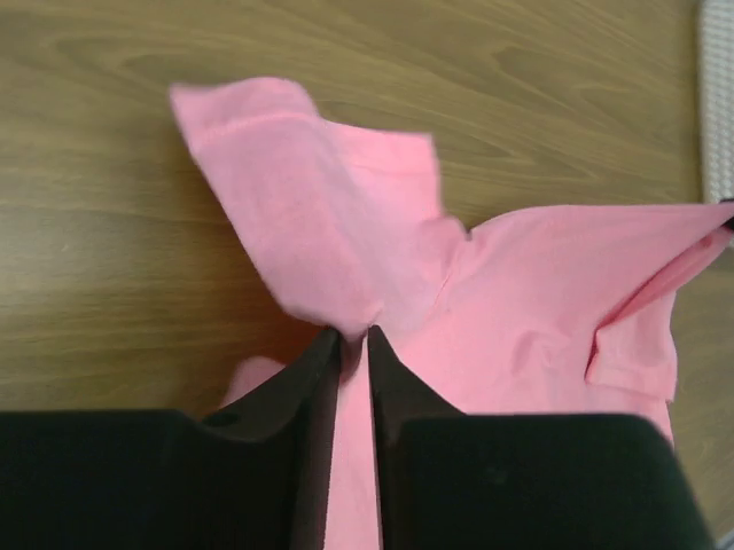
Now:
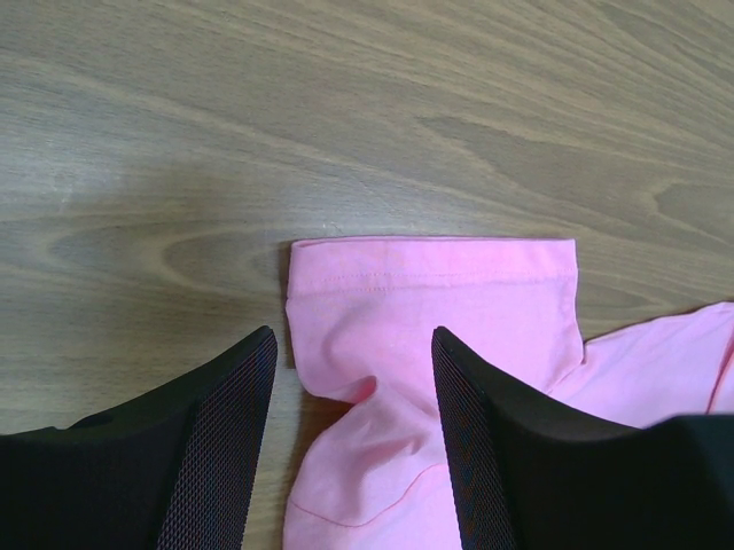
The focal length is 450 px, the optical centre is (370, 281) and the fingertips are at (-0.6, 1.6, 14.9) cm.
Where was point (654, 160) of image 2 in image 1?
[485, 21]
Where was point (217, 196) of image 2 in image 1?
out of view
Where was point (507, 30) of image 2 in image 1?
out of view
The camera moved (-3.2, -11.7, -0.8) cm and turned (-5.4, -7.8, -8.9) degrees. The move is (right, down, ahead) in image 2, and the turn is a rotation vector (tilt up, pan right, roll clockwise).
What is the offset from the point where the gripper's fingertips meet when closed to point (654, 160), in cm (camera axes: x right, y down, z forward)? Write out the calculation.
Same point in image 1: (485, 21)
Lens distortion: small
Corrected for the turn = (485, 21) rotated by (5.4, 7.8, 8.9) degrees = (611, -26)
Parallax in y = -26 - 160 = -186 px
Pixels from centre = -26 - 281 = -307 px
Depth = (focal length · move down - pixels from centre · move ahead) / parallax = (450 · (-11.7) - (-307) · (-0.8)) / (-186) = (-5265 - 245.6) / (-186) = -5510.6 / (-186) = 29.6 cm
Right of the camera ≈ 18.9 cm
Down from the camera ≈ -8.0 cm
From the fingertips = (right, down, depth) - fingertips = (18.9, -8.0, 29.6) - (-0.6, 1.6, 14.9) = (19.5, -9.6, 14.7) cm
Between the fingers? no
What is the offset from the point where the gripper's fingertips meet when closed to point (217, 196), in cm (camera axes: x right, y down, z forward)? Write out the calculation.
Same point in image 1: out of view, so can't triangulate
Depth ≈ 17.6 cm
Right of the camera = (x - centre x) · depth / focal length = (217 - 370) · 17.6 / 450 = -6.0 cm
Down from the camera = (y - centre y) · depth / focal length = (196 - 281) · 17.6 / 450 = -3.3 cm
From the fingertips = (right, down, depth) - fingertips = (-6.0, -3.3, 17.6) - (-0.6, 1.6, 14.9) = (-5.4, -4.9, 2.7) cm
Between the fingers? no
